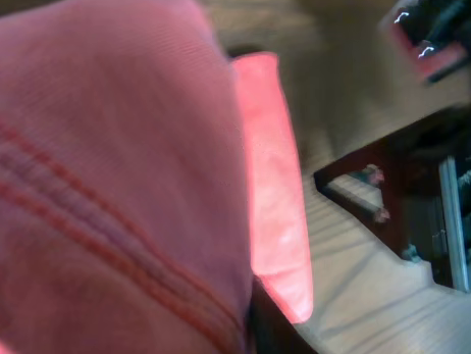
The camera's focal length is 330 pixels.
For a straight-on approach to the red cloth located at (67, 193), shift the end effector 5.8 centimetres to the left and 0.8 centimetres up.
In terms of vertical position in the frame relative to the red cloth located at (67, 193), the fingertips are further down.
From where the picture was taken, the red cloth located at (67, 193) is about 13.2 centimetres away.
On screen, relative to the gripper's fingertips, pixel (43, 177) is higher.
